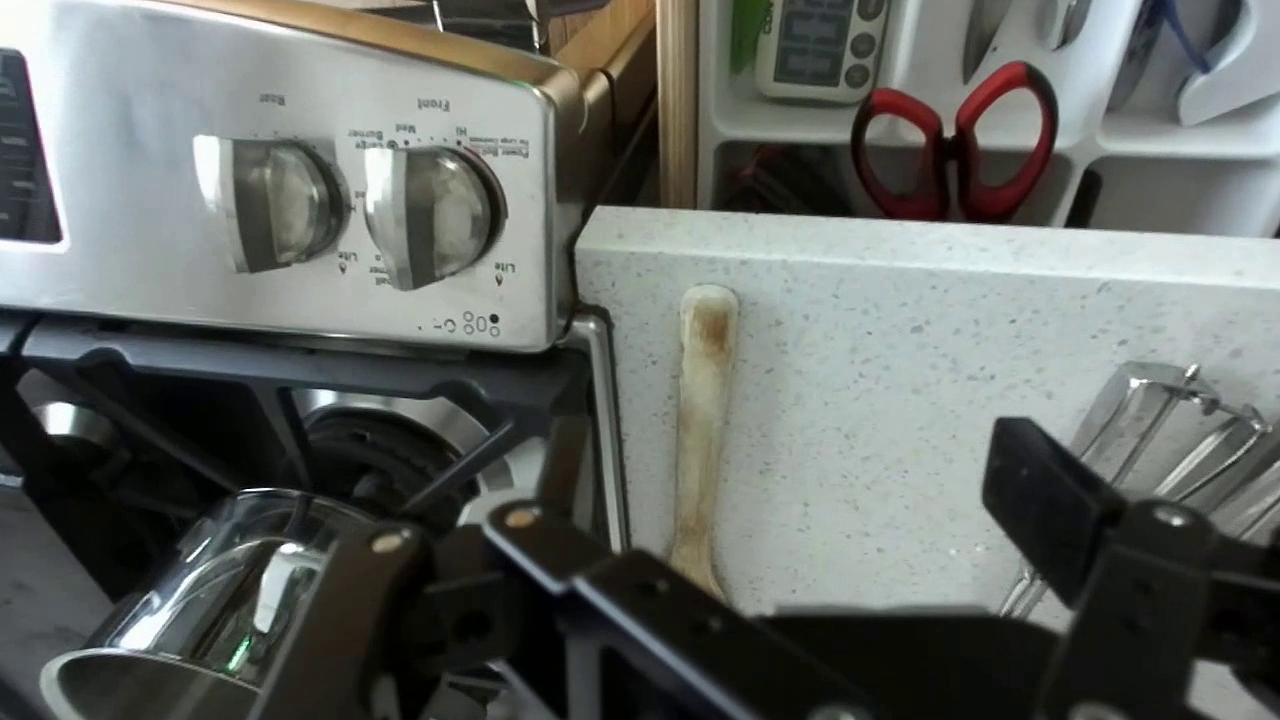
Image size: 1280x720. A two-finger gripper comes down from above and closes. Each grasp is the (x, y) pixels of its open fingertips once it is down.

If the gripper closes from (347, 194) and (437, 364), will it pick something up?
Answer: No

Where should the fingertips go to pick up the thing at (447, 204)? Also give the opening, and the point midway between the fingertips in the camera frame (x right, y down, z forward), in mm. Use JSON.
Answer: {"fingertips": [[426, 299], [444, 116]], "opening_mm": 73, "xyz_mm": [-80, -57, 282]}

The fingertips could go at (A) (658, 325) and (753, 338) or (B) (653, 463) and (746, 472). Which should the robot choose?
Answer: B

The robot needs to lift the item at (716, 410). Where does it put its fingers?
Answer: [[656, 433], [744, 445]]

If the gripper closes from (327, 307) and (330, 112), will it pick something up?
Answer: No

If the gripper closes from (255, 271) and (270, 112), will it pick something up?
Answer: Yes

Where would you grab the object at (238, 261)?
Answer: [[279, 293], [282, 98]]

